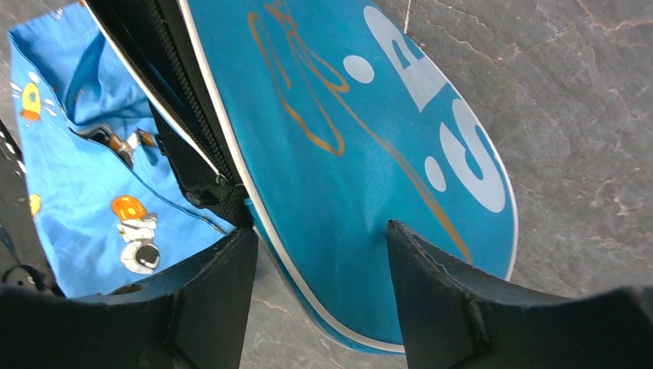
To line the gripper up with the black webbing strap at (209, 192), it needs to move 1.7 inches to the left.
